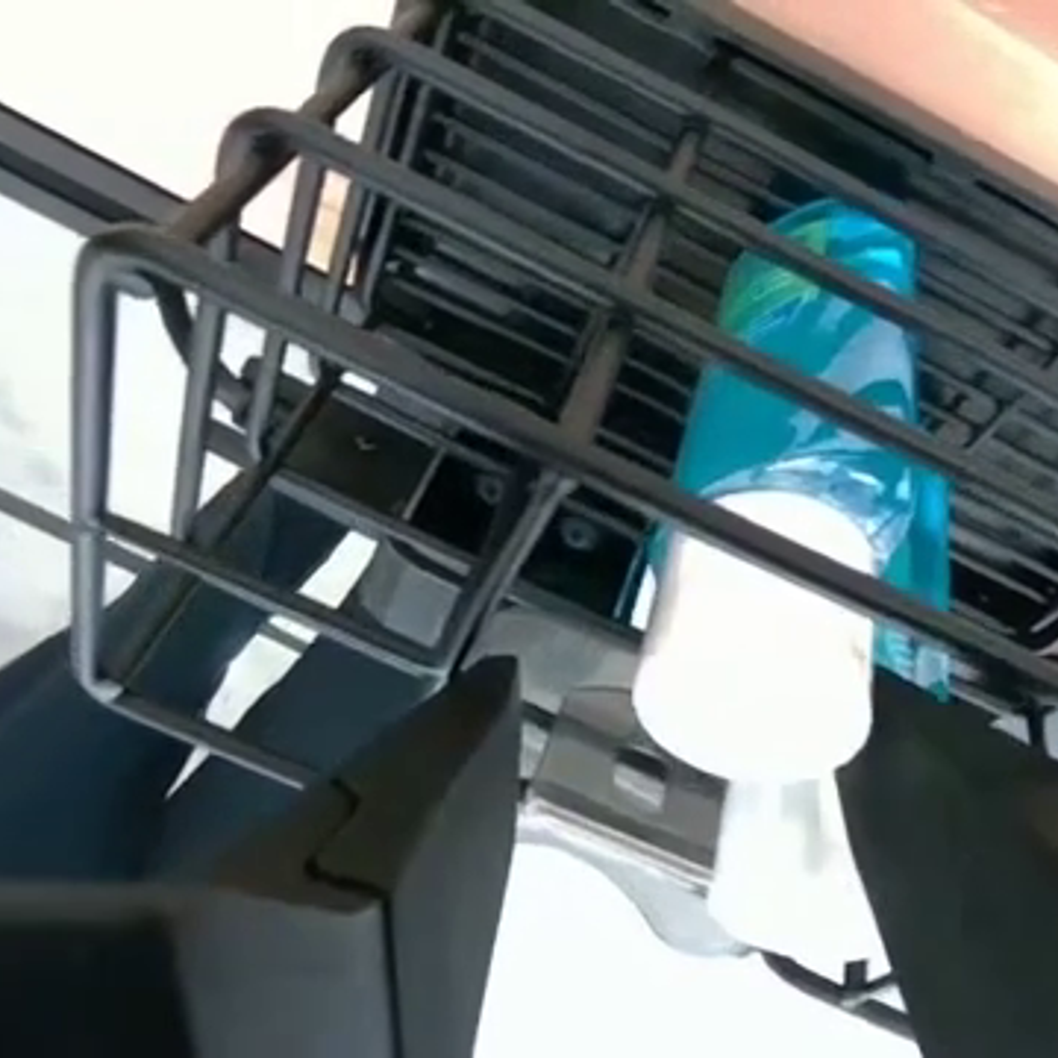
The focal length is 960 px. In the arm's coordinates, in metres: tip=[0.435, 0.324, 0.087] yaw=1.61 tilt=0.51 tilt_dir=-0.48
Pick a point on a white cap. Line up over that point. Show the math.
White cap: pixel (759, 648)
Where the gripper would land: (780, 288)
Offset right in the image ~ 0.007 m (measured parallel to the ground, though from here the point appears left of the landing spot)
Offset up in the image ~ 0.023 m (measured parallel to the ground, though from here the point appears below the landing spot)
Image right, in the arm's axes = (cos(yaw), sin(yaw)) = (cos(1.61), sin(1.61)) = (-0.039, 0.999)
Image up, in the arm's axes = (-sin(yaw), cos(yaw)) = (-0.999, -0.039)
Move = offset right * image right + offset up * image up = 0.007 * (-0.039, 0.999) + 0.023 * (-0.999, -0.039) = (-0.023, 0.006) m
Target = tip + move = (0.435, 0.324) + (-0.023, 0.006) = (0.412, 0.330) m
Length of the move = sqrt((-0.023)**2 + 0.006**2) = 0.024 m
Already lined up (within 0.02 m)? 0.024 >= 0.02, so no
